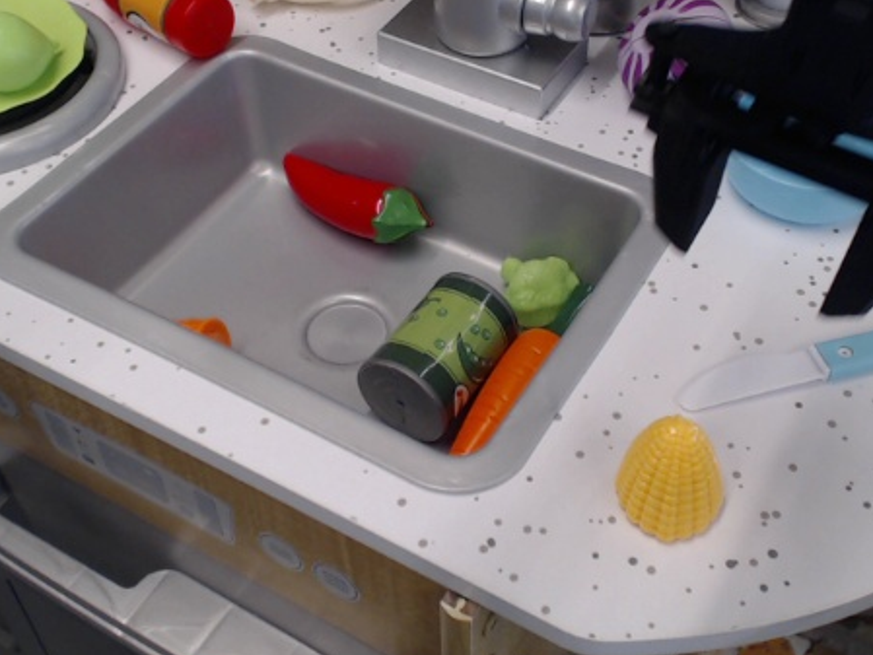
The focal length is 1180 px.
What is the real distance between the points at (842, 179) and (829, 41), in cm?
4.7
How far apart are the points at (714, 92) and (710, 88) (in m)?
0.002
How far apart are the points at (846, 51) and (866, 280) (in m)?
0.072
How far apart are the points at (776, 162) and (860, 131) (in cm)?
3.2
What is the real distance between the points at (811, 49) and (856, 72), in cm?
1.2
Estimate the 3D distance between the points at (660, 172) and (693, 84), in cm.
2.8
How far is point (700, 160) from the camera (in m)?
0.330
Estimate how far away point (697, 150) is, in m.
0.329
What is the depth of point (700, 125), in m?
0.326
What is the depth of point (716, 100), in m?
0.334
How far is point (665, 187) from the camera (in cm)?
34.4
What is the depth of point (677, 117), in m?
0.326
